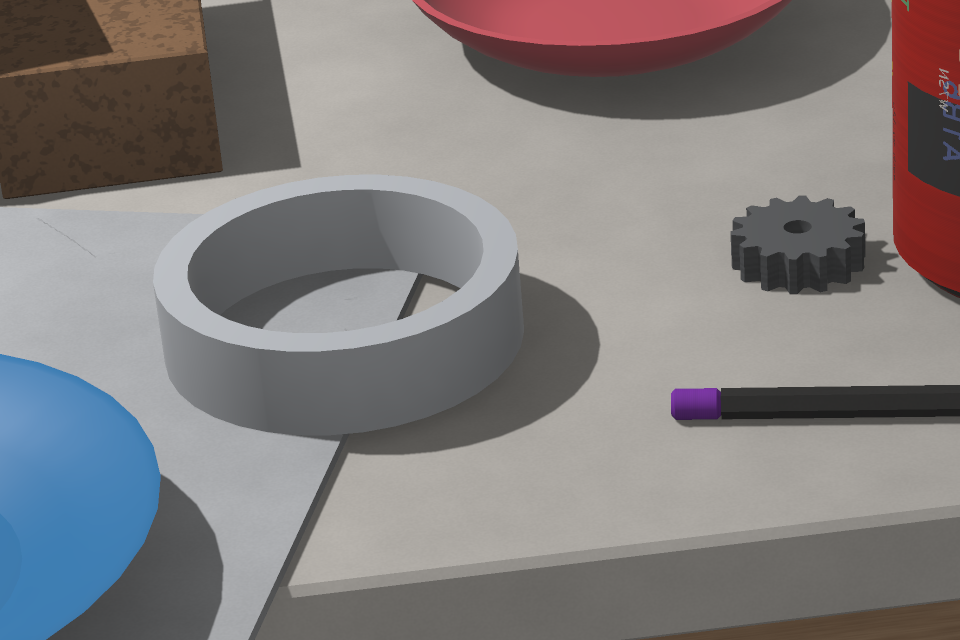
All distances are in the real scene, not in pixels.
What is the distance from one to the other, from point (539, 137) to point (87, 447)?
8.58 inches

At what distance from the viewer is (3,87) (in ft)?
2.75

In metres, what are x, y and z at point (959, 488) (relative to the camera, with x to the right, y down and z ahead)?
(0.112, 0.039, 0.689)

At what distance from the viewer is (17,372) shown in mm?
722

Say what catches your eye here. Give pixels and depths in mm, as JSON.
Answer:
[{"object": "gear", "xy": [798, 244], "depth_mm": 775}]

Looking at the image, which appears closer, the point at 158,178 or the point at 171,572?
the point at 171,572

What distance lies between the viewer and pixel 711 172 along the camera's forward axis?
2.750ft

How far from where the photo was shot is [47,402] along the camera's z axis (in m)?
0.71

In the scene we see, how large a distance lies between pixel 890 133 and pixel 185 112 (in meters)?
0.20

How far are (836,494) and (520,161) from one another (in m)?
0.20

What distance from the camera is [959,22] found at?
71.9cm

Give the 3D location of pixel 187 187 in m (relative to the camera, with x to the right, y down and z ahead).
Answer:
(-0.085, -0.038, 0.854)

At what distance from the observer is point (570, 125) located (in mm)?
871

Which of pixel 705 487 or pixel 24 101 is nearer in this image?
pixel 705 487

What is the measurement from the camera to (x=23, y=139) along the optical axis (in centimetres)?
84.7

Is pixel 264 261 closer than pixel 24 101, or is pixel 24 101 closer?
pixel 264 261

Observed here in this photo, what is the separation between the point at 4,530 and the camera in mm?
691

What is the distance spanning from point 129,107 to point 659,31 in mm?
173
